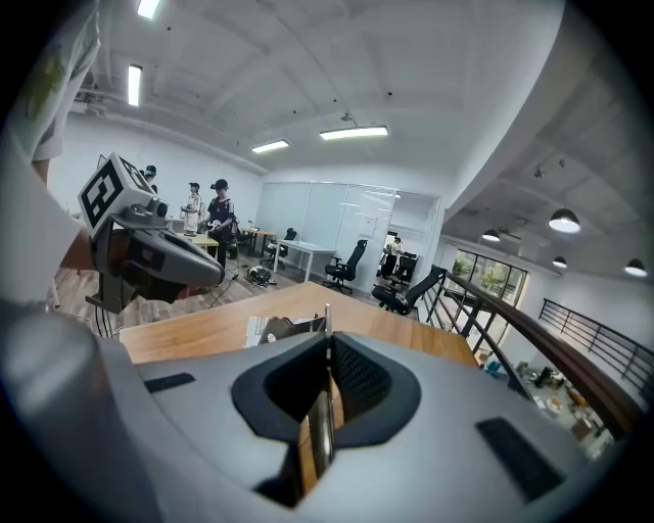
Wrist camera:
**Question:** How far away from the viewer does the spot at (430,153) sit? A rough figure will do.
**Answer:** 2.5 m

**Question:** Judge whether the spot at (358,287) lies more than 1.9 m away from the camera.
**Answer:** yes

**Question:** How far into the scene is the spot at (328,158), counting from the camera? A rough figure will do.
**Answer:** 3.6 m

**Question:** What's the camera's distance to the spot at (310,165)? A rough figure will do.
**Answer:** 3.8 m

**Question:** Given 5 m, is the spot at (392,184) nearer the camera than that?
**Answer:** yes

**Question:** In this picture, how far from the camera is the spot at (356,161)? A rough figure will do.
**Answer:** 3.3 m

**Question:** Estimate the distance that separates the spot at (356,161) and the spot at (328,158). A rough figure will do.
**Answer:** 0.8 m

